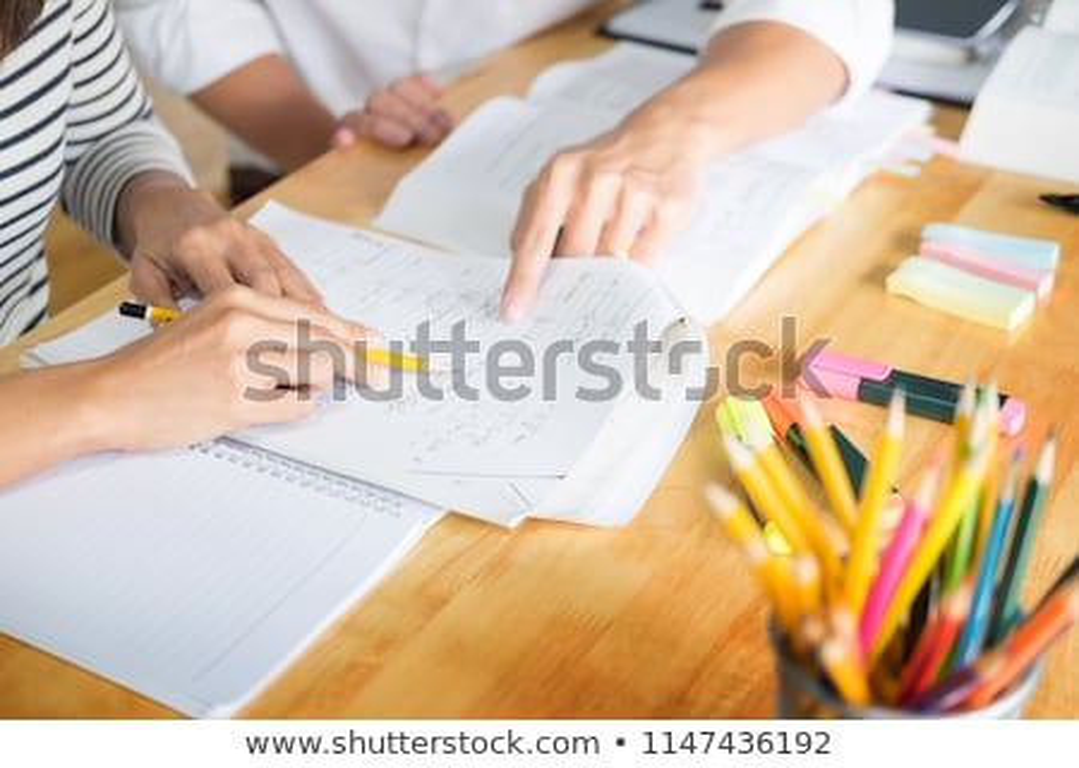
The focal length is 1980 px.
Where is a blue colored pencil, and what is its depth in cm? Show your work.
Position in the image: (1022, 543)
Opposite edges: (993, 644), (1051, 428)
Size in pixels = sqrt((1051 - 993)**2 + (644 - 428)**2) = 224 px
Real size ~ 8.6 cm
Depth = focal length * real size / size in pixels = 1980 * 8.6 / 224 = 76.0 cm
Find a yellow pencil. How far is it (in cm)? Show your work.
Position in the image: (358, 349)
Opposite edges: (118, 308), (432, 368)
Size in pixels = sqrt((432 - 118)**2 + (368 - 308)**2) = 320 px
Real size ~ 17.0 cm
Depth = focal length * real size / size in pixels = 1980 * 17.0 / 320 = 105.2 cm
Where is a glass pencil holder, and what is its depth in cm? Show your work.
Position in the image: (833, 706)
Opposite edges: (778, 687), (1022, 706)
Size in pixels = sqrt((1022 - 778)**2 + (706 - 687)**2) = 245 px
Real size ~ 9.3 cm
Depth = focal length * real size / size in pixels = 1980 * 9.3 / 245 = 75.2 cm
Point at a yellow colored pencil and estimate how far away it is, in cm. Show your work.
Position in the image: (873, 507)
Opposite edges: (852, 610), (900, 390)
Size in pixels = sqrt((900 - 852)**2 + (610 - 390)**2) = 225 px
Real size ~ 8.5 cm
Depth = focal length * real size / size in pixels = 1980 * 8.5 / 225 = 74.8 cm
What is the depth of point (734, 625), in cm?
90.5
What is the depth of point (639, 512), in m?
0.971
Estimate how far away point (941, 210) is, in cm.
127.2
